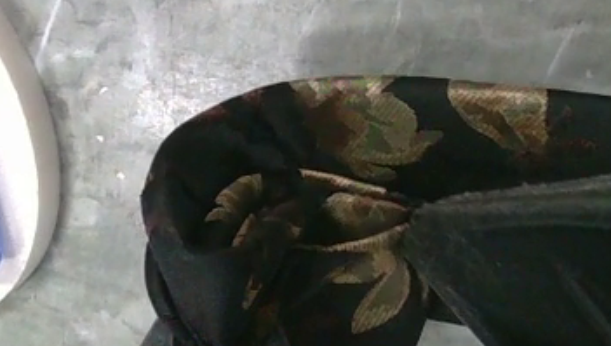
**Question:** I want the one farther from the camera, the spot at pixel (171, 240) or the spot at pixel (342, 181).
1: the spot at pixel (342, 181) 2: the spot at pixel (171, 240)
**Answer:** 1

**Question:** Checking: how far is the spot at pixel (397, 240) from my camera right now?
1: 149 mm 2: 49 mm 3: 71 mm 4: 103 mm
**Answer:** 1

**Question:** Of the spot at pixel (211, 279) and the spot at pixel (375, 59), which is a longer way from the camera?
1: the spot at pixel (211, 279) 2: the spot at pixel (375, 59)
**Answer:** 2

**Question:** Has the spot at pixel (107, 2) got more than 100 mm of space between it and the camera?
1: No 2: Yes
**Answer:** 2

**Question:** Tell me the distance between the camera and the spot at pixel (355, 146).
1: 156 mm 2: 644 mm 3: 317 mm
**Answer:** 1

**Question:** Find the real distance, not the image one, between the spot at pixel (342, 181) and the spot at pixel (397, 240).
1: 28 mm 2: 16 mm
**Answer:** 2

